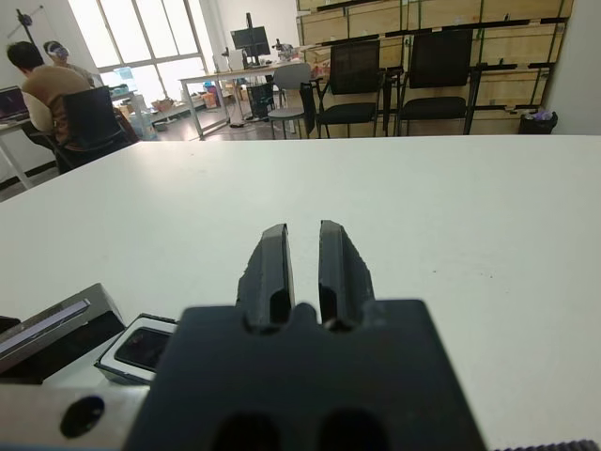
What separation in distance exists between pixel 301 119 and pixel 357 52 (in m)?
0.746

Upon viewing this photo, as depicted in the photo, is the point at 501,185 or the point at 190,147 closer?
the point at 501,185

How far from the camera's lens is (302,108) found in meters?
2.586

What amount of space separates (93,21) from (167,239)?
15.494 feet

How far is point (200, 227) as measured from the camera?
390 millimetres

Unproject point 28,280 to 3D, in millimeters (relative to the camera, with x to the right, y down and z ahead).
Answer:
(-340, 47, 328)

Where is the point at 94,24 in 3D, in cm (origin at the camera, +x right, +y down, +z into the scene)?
(-268.7, -269.1, 334.2)

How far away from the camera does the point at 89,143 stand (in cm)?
167.8

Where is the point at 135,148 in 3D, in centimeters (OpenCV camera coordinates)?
(-52.7, -27.9, 83.9)

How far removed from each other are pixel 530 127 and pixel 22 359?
2790mm

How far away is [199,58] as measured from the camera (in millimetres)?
4502

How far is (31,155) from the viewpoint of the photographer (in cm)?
313.7

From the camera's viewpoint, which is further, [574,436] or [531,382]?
[531,382]

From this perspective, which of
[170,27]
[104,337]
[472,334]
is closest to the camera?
[472,334]

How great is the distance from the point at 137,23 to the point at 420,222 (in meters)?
5.130

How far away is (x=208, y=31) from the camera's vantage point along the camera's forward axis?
430.9 cm

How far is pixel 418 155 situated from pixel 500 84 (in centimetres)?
241.2

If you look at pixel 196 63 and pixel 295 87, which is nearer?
pixel 295 87

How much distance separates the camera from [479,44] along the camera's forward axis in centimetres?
212.4

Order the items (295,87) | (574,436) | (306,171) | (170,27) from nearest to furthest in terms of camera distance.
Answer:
1. (574,436)
2. (306,171)
3. (295,87)
4. (170,27)

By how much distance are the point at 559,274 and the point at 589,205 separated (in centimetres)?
15.1

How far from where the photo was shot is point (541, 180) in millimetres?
375

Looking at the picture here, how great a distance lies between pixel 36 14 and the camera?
284.4 cm
